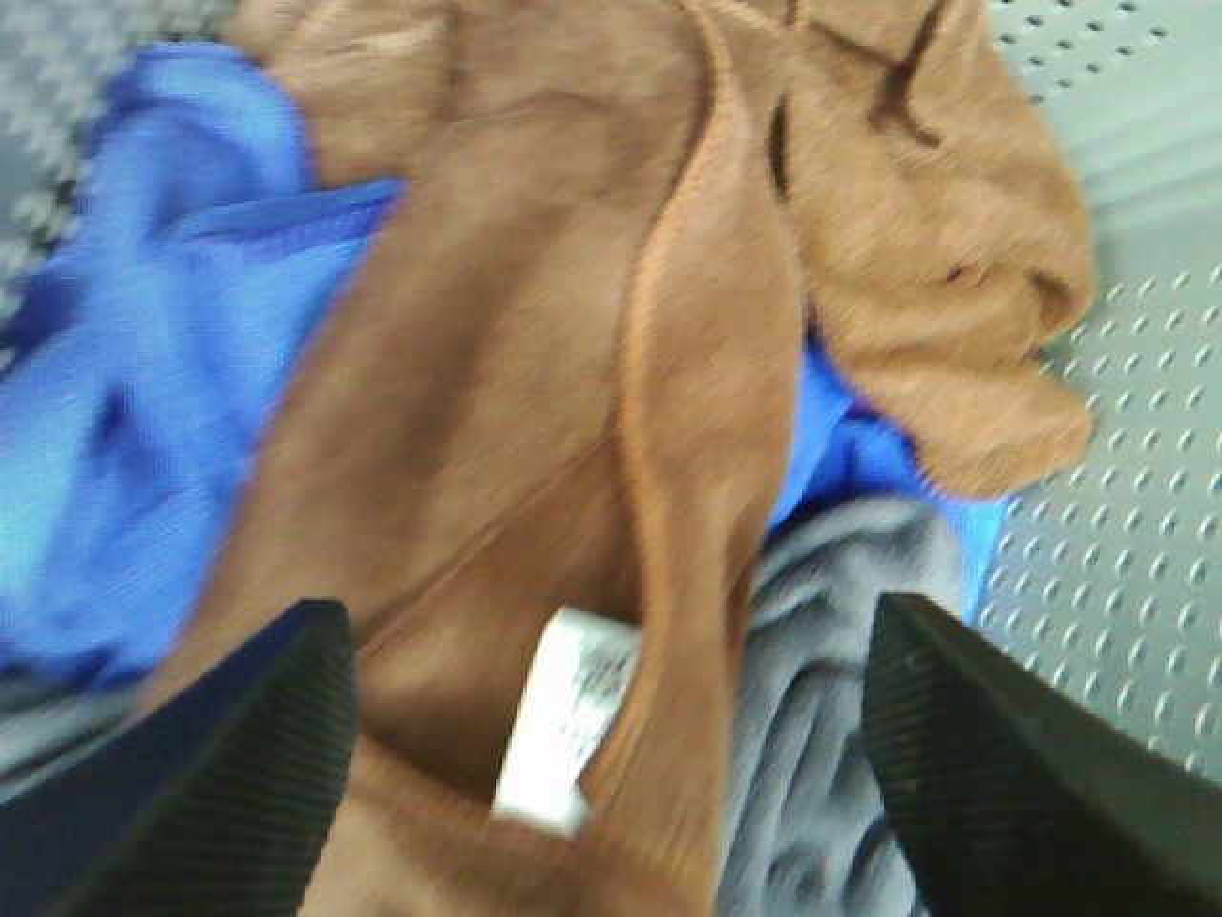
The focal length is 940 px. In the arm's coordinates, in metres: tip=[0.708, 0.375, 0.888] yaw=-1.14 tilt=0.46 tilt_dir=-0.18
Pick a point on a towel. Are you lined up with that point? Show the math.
Towel: pixel (812, 851)
Where the gripper would land: (514, 588)
Offset right in the picture ≈ 0.069 m
Offset up in the picture ≈ -0.060 m
Picture right, in the arm's axes = (cos(yaw), sin(yaw)) = (cos(-1.14), sin(-1.14)) = (0.418, -0.909)
Picture up, in the arm's axes = (-sin(yaw), cos(yaw)) = (0.909, 0.418)
Move = offset right × picture right + offset up × picture up = 0.069 × (0.418, -0.909) + (-0.060) × (0.909, 0.418) = (-0.026, -0.088) m
Goal = tip + move = (0.708, 0.375) + (-0.026, -0.088) = (0.682, 0.287) m
Length of the move = √((-0.026)² + (-0.088)²) = 0.092 m
Lined up (within 0.02 m)? 0.092 ≥ 0.02, so no
